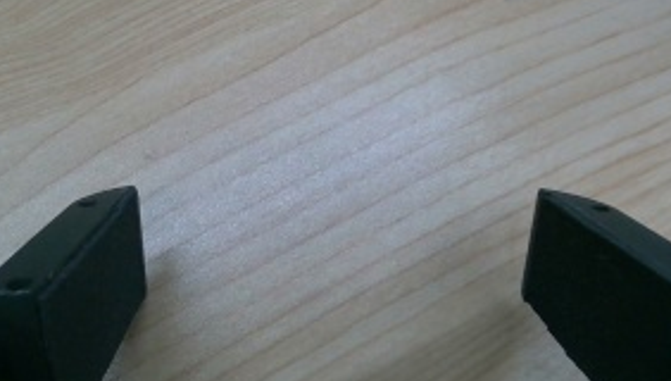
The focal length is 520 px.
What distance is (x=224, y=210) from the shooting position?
0.366 ft

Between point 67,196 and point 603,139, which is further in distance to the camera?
point 603,139

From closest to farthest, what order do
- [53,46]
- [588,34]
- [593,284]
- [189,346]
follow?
[593,284] → [189,346] → [53,46] → [588,34]

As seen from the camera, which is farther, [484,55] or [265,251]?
[484,55]

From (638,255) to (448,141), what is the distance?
2.32 inches

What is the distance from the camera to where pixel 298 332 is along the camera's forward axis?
0.103 metres

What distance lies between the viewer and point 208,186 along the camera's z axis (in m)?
0.114

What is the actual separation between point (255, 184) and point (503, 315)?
0.193 ft

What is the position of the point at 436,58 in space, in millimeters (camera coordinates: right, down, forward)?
(25, -34, 135)

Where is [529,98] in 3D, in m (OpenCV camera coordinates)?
(0.048, -0.023, 0.133)

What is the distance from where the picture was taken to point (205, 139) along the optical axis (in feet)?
0.388

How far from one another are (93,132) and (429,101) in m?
0.081

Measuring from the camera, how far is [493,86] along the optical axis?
13.3 centimetres

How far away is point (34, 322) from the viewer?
58 mm

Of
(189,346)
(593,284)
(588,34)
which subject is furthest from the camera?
(588,34)

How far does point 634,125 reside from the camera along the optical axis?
0.133m

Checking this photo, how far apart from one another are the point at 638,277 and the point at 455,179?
0.176ft

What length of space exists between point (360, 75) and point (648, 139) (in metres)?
0.071

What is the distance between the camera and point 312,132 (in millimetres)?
122

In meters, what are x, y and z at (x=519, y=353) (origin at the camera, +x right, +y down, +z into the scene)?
(0.036, 0.032, 0.107)

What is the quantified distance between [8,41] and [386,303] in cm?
11.2

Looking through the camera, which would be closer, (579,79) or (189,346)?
(189,346)

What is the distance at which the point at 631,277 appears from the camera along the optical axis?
7.2cm
